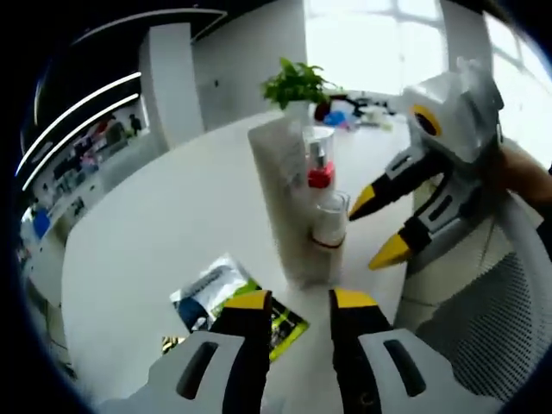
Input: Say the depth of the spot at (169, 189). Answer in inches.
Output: Somewhere near 17.8 inches.
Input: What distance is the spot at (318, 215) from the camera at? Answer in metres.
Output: 0.147 metres or so.
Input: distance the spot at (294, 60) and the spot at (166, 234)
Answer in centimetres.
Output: Estimated: 239.4 centimetres.
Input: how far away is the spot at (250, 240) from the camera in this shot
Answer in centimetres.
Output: I'd estimate 28.1 centimetres.
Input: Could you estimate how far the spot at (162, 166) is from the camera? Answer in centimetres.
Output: Somewhere near 64.2 centimetres.
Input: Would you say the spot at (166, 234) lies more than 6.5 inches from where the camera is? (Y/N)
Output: Y.
